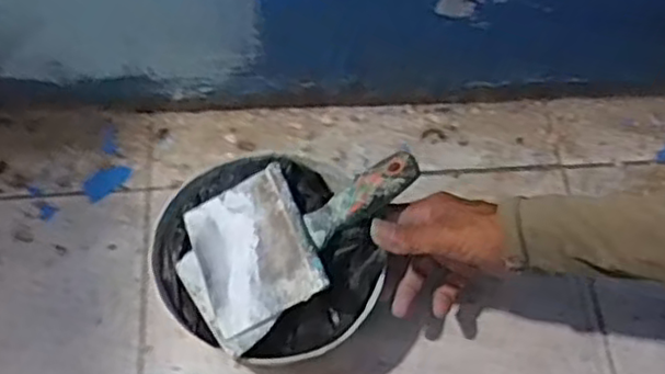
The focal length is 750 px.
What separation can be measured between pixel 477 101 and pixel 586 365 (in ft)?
0.91

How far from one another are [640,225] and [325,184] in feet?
0.89

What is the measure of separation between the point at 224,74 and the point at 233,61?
20 mm

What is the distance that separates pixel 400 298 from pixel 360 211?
85 mm

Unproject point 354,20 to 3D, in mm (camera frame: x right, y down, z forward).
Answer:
(19, -146, 660)

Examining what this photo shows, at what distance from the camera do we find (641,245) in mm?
502

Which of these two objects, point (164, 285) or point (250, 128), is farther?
point (250, 128)

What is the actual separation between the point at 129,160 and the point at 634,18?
1.613ft

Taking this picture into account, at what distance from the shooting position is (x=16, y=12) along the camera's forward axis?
634 mm

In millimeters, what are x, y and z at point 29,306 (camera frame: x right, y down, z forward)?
(-262, 103, 659)

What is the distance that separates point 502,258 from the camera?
0.55 m

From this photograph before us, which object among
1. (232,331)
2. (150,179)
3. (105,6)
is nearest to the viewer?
(232,331)

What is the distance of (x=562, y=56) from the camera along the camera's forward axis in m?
0.71

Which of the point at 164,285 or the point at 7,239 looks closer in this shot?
the point at 164,285

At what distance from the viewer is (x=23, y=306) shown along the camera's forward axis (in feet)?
2.16

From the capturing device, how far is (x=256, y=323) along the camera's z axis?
564 mm

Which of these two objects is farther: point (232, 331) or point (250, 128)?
point (250, 128)

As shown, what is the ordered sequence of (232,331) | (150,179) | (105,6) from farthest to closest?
(150,179) → (105,6) → (232,331)

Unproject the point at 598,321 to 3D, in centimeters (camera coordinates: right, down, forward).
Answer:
(23.4, 11.9, 66.1)

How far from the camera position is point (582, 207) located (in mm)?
515

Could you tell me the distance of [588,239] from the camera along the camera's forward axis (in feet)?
1.70

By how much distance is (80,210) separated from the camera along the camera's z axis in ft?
2.32

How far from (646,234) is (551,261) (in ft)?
0.23
